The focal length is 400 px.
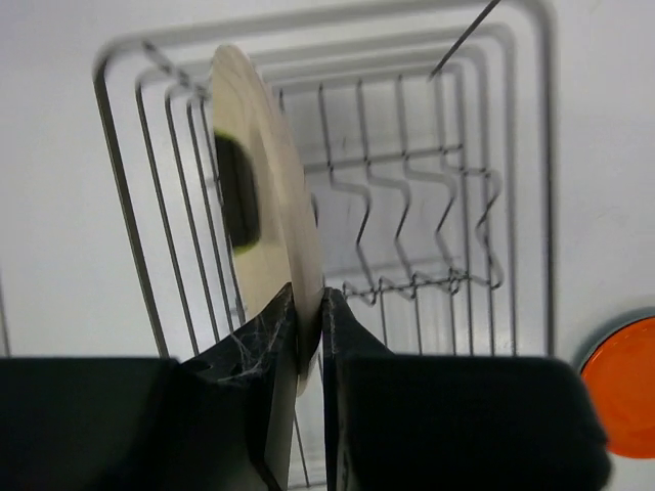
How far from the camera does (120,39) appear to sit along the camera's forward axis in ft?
0.99

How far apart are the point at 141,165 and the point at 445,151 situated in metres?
0.25

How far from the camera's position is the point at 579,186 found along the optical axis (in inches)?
13.41

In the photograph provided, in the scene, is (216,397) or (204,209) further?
(204,209)

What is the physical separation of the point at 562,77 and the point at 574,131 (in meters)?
0.04

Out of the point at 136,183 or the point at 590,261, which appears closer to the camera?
the point at 136,183

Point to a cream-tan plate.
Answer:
(261,205)

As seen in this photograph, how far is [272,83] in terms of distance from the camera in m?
0.31

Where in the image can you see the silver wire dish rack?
(409, 205)

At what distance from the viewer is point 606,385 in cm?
38.3

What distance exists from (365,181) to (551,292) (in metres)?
0.20

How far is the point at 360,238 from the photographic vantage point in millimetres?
346

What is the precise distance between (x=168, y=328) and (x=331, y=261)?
0.523ft

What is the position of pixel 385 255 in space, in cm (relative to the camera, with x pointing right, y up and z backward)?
(5.0, -0.5, -35.0)

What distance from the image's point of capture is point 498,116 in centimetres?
32.4

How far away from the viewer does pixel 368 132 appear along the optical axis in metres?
0.32

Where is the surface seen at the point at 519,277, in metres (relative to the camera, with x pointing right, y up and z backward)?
(0.172, -0.026, -0.360)

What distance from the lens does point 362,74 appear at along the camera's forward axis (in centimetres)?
31.3

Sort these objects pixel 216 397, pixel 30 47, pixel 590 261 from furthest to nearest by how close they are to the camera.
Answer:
pixel 590 261 > pixel 30 47 > pixel 216 397
